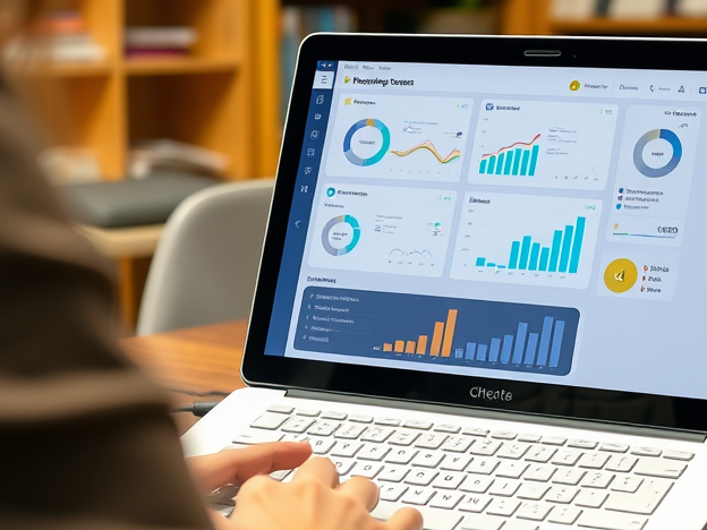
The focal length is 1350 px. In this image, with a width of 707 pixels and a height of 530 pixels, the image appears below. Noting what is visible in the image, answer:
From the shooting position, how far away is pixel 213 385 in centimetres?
131

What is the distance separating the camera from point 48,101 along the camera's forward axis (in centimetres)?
66

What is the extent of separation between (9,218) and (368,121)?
720mm

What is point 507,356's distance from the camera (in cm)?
103

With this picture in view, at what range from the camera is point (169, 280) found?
1.78m

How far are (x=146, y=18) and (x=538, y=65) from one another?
320 cm

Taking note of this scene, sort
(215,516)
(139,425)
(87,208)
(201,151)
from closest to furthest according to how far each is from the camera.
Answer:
(139,425)
(215,516)
(87,208)
(201,151)

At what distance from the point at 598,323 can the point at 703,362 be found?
0.27ft

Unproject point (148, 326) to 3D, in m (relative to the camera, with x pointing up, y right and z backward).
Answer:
(-0.08, -0.26, -1.75)

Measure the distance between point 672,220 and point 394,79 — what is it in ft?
0.86

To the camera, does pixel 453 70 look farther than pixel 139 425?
Yes

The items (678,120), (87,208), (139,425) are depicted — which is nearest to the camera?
(139,425)

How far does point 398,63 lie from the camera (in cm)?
111

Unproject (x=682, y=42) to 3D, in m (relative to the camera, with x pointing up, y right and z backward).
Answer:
(0.17, 0.25, -1.02)

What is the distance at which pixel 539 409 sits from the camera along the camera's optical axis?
1005 millimetres

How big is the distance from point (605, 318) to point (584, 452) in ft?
0.38

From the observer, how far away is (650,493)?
86 centimetres

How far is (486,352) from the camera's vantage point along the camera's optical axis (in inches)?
40.7

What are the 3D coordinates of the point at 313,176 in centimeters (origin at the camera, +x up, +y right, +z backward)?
(7, -3, -112)

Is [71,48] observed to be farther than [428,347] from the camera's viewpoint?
Yes

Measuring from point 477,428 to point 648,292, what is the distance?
16cm

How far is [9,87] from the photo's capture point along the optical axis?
45 cm

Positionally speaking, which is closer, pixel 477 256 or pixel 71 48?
pixel 477 256
